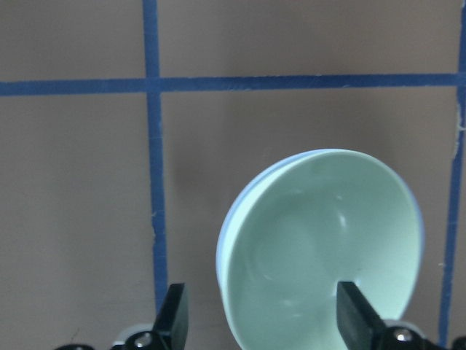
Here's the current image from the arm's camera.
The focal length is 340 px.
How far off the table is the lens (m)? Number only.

0.253

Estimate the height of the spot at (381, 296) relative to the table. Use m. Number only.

0.044

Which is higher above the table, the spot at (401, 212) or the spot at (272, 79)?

spot at (401, 212)

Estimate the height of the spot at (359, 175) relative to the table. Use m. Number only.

0.044

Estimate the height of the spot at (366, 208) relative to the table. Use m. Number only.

0.031

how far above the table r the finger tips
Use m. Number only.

0.104

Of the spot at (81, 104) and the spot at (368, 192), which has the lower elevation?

spot at (81, 104)

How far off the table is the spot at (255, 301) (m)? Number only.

0.035

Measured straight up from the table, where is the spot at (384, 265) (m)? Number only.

0.036

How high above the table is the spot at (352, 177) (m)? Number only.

0.040

